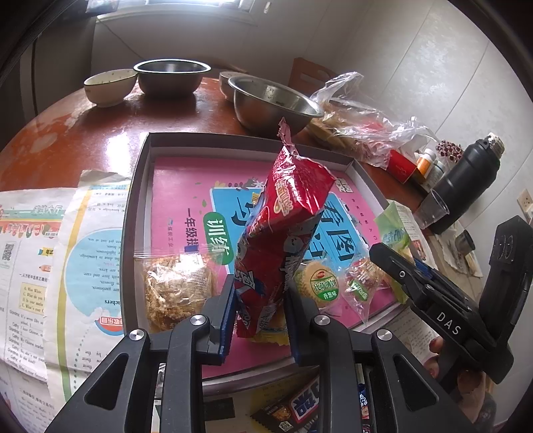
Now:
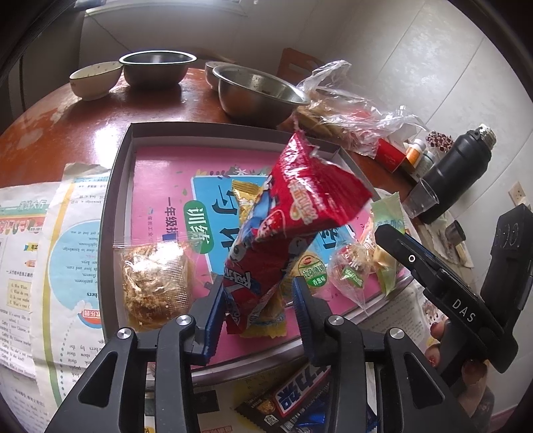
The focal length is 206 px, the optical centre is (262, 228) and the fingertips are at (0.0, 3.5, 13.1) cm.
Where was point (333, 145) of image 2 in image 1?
[346, 157]
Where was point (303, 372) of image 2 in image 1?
[318, 380]
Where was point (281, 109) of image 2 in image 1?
[296, 120]
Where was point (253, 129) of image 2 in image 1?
[269, 141]
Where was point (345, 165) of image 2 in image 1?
[358, 177]
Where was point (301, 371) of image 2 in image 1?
[316, 379]
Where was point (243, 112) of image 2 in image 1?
[258, 123]
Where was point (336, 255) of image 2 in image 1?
[348, 268]
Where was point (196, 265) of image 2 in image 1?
[218, 277]
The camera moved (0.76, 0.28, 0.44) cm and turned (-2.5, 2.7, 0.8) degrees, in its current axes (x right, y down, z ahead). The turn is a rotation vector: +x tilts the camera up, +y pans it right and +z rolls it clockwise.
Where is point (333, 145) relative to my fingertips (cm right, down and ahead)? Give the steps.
Match in image 1: (346, 157)
Lens distortion: too large to triangulate
Depth by eye ≈ 29.2 cm
Right of the camera ≈ 11.2 cm
Down from the camera ≈ -13.0 cm
From the fingertips = (right, down, depth) − fingertips = (11.2, -13.0, 29.2) − (0.0, 3.5, 13.1) = (11.2, -16.5, 16.1) cm
Between the fingers? no
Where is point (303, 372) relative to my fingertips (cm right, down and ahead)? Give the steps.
Match in image 1: (318, 380)
Lens distortion: too large to triangulate
Depth by eye ≈ 11.6 cm
Right of the camera ≈ 2.9 cm
Down from the camera ≈ 10.1 cm
From the fingertips = (right, down, depth) − fingertips = (2.9, 10.1, 11.6) − (0.0, 3.5, 13.1) = (2.9, 6.6, -1.5) cm
Between the fingers? no
